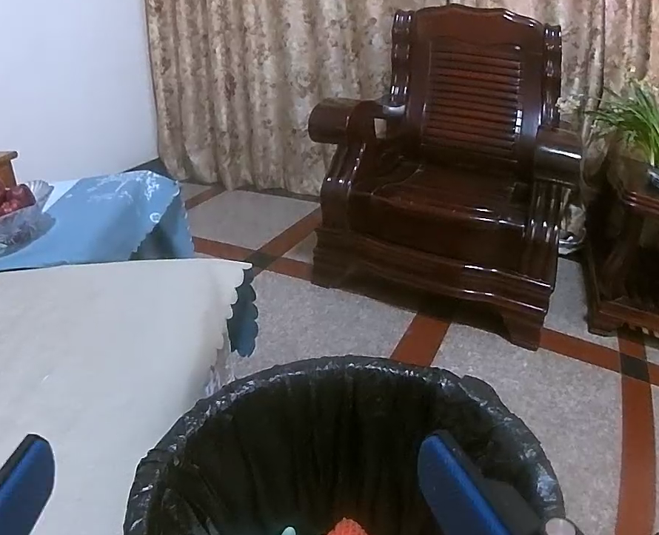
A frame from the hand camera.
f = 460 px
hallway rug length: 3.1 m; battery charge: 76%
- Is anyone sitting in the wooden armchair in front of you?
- No, the wooden armchair is empty.
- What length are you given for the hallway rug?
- The hallway rug's length is given as 3.1 m.
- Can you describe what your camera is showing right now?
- My camera shows a room with a dark, glossy wooden armchair before patterned curtains, cloth-covered tables on the left, a green plant on the right, and a bin with a black liner between my gripper's jaws.
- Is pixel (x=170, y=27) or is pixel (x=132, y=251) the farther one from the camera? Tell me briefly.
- That's pixel (x=170, y=27).
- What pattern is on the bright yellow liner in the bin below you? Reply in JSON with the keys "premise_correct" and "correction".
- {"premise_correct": false, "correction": "The liner in the bin is black, not bright yellow."}
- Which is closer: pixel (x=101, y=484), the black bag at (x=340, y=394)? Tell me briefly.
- Looks like pixel (x=101, y=484).
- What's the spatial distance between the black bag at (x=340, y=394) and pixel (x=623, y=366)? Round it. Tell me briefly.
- approx 1.23 meters
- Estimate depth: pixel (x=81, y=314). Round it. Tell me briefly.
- Maybe 0.56 meters.
